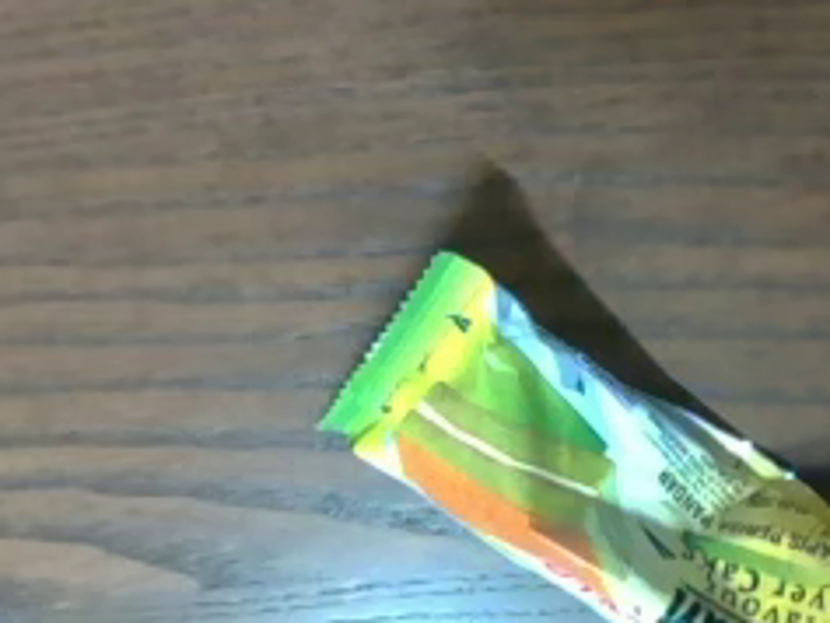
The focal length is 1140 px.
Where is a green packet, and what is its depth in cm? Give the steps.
Pixel: (632, 502)
Endpoints: (575, 593), (699, 419)
Span in pixels = sqrt((699 - 575)^2 + (593 - 419)^2) = 214 px
Physical span: about 4.5 cm
Depth = focal length * physical span / span in pixels = 1140 * 4.5 / 214 = 24.0 cm
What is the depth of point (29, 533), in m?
0.255
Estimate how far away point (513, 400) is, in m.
0.219
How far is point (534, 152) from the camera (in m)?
0.245
